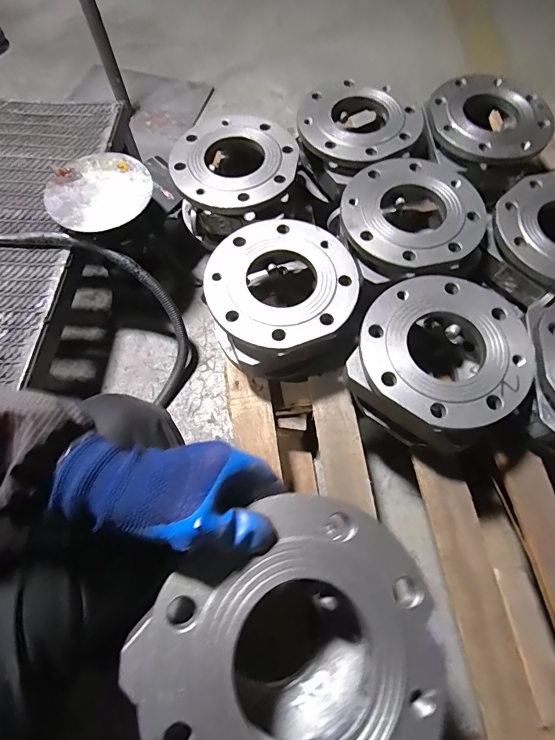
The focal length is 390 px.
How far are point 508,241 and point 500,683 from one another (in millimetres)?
580

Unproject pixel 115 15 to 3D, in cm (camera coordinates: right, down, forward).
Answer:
(-46.7, -102.2, 113.0)

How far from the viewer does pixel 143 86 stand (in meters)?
1.087

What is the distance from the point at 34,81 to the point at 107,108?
0.534m

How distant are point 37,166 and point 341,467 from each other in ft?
2.441

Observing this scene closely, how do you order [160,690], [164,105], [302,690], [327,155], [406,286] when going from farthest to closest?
[164,105]
[327,155]
[406,286]
[302,690]
[160,690]

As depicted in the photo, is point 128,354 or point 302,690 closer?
point 302,690

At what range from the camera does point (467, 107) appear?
0.683 metres

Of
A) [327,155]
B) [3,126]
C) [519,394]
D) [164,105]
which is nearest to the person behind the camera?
[519,394]

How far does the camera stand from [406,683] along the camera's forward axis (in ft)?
0.909

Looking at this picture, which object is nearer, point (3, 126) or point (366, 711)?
point (366, 711)

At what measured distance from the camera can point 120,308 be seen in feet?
2.653

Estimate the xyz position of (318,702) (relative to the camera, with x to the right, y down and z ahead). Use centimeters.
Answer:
(3.5, 28.0, 33.1)

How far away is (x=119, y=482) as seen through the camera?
24.1 cm

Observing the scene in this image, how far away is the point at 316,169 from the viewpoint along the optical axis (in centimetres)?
70.5

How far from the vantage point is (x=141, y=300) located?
789mm

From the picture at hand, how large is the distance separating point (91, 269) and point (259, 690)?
806mm

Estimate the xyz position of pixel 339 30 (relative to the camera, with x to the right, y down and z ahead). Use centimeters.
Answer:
(18.1, -98.6, 114.0)

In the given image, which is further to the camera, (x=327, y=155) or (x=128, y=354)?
(x=128, y=354)

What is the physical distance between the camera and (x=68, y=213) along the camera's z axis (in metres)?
0.604

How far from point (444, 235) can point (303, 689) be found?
0.569 m

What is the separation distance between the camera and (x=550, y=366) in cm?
49.6

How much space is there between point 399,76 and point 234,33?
0.498 m
